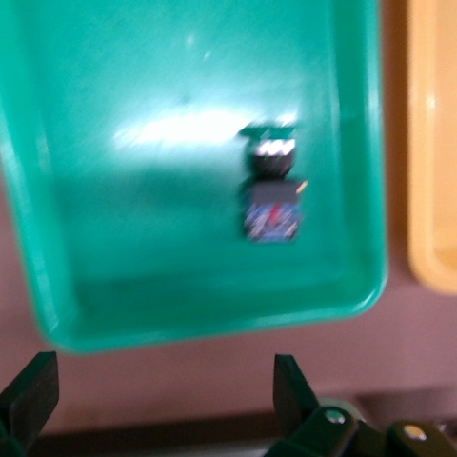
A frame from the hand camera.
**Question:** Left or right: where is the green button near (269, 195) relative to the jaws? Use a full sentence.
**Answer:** From the hand's current position, the green button near (269, 195) is to the right.

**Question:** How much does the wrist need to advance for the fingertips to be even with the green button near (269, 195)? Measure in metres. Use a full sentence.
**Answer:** The approach depth from the fingertips to the green button near (269, 195) is about 0.089m.

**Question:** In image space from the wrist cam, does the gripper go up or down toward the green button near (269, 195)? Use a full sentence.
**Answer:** For the jaws to point directly at the green button near (269, 195), the camera frame direction is up.

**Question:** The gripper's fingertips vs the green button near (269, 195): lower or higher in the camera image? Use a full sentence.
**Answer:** In the camera image, the gripper's fingertips appear lower than the green button near (269, 195).

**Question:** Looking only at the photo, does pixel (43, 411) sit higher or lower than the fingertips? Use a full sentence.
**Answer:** In the photo, pixel (43, 411) appears lower than the fingertips.

